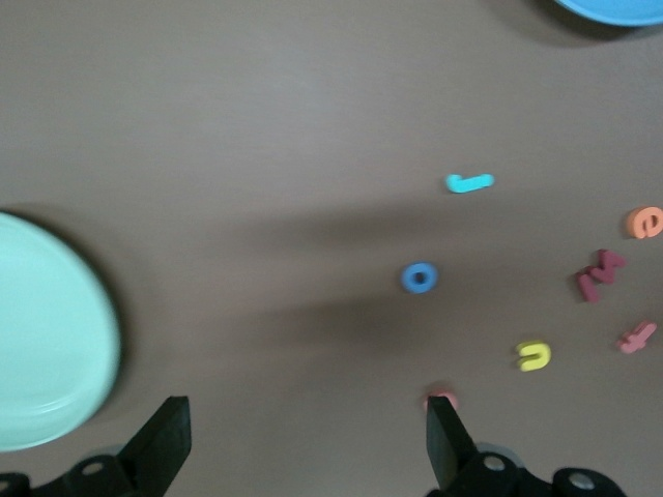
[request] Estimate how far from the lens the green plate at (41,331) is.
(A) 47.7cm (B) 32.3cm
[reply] (B) 32.3cm
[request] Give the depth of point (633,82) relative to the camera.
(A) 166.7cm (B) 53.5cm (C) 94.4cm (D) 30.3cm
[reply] (D) 30.3cm
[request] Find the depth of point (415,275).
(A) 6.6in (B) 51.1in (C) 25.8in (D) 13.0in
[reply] (D) 13.0in
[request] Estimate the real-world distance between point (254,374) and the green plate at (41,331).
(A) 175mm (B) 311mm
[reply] (A) 175mm
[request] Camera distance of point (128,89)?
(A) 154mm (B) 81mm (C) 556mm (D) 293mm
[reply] (D) 293mm
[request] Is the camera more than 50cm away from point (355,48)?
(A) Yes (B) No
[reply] (B) No
